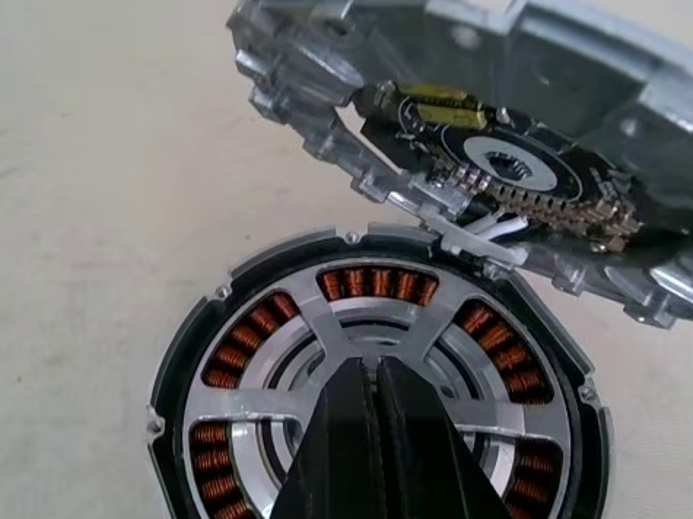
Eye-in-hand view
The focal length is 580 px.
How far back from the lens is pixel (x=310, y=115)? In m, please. About 0.101 m.
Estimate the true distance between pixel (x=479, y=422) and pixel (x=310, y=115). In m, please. About 0.066 m.
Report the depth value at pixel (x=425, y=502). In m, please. About 0.063 m.
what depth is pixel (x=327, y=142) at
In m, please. About 0.108 m.
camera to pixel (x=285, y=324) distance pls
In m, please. About 0.127 m.
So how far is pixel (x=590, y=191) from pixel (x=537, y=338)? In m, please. About 0.048 m.
